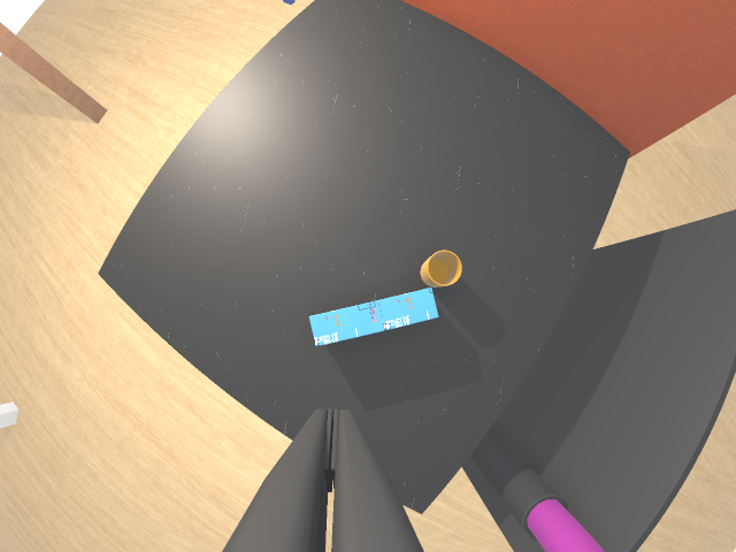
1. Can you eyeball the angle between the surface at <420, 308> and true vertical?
90 degrees
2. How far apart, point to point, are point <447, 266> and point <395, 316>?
12.8 cm
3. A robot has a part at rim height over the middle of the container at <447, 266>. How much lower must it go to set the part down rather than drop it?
6.5 cm
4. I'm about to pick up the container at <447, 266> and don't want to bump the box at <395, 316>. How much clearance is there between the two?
0.8 cm
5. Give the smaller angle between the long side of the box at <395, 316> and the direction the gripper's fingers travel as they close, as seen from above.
13 degrees
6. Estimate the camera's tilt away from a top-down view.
5 degrees
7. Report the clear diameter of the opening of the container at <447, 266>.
4.4 cm
